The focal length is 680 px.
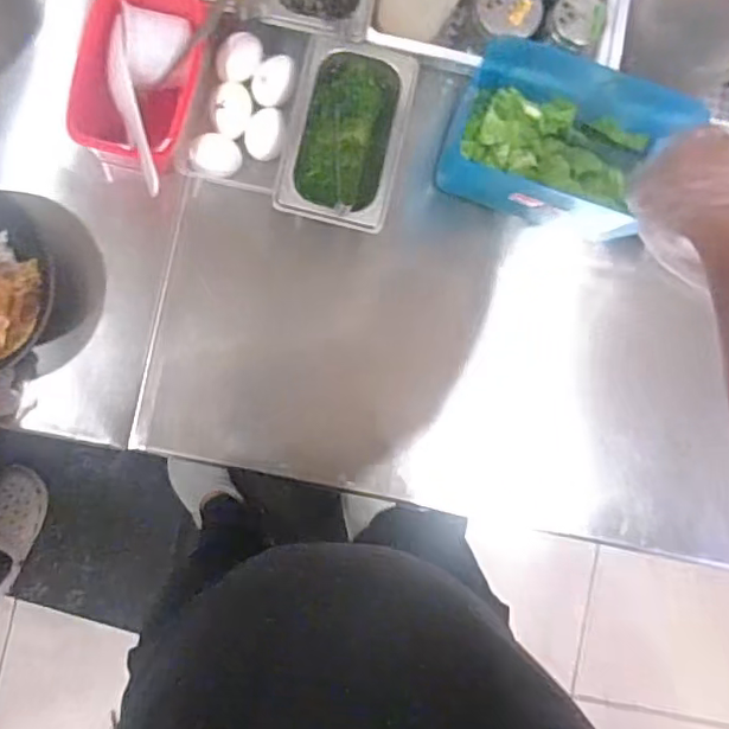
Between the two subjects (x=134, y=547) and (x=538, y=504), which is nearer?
(x=134, y=547)

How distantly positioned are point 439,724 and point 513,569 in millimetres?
1330

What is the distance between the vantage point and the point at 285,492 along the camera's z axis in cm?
137.1

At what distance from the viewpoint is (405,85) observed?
650 millimetres

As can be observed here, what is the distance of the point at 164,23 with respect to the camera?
1.951 ft

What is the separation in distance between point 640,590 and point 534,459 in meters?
0.364

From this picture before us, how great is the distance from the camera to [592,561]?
1.617 m

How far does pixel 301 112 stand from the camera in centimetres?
63.1

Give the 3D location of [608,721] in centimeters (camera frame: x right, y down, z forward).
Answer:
(52.0, 77.8, 158.9)

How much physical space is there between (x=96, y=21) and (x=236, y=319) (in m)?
0.309

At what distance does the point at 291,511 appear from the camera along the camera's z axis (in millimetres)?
1369

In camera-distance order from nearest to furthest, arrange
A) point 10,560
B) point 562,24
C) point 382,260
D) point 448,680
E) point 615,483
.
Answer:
point 448,680 → point 562,24 → point 382,260 → point 10,560 → point 615,483

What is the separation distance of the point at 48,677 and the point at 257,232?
1.182m

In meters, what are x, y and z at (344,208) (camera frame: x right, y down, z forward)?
(-0.021, -0.144, 0.627)

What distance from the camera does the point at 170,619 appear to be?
1439mm

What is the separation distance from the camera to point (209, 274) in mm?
686

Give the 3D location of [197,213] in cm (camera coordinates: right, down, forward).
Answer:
(-17.1, -15.2, 67.0)

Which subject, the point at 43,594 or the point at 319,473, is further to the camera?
the point at 43,594

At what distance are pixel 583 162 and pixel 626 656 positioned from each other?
1270 mm

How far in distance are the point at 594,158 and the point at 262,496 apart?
0.916 m

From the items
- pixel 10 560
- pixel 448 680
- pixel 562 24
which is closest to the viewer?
pixel 448 680

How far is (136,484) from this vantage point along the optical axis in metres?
1.402

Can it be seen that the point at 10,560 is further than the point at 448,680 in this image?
Yes
